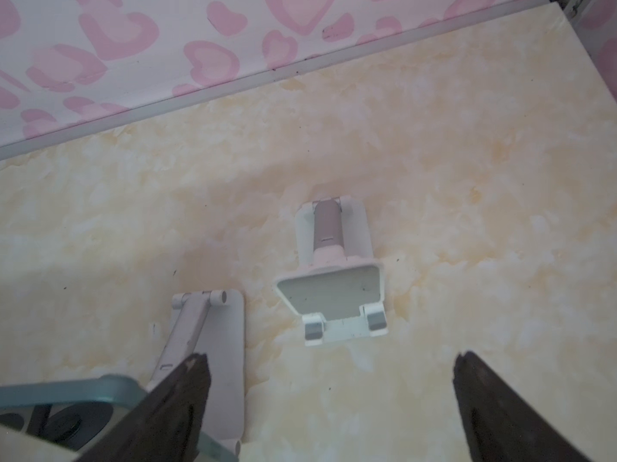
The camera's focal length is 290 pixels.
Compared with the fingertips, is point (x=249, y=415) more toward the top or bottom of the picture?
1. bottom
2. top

1. bottom

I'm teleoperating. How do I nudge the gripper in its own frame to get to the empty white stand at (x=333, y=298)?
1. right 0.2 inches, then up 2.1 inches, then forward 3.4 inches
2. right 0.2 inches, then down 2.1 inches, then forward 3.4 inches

2. right 0.2 inches, then down 2.1 inches, then forward 3.4 inches

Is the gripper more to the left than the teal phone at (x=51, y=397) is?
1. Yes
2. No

2. No

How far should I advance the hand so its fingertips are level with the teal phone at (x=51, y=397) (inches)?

0.4 inches

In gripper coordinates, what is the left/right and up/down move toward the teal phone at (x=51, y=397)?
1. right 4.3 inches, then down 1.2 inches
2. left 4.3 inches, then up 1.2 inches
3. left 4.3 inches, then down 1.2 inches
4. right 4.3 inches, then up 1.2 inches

3. left 4.3 inches, then down 1.2 inches

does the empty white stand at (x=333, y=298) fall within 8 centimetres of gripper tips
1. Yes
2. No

2. No

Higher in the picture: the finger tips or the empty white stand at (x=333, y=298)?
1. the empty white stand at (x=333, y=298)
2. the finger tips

1. the empty white stand at (x=333, y=298)

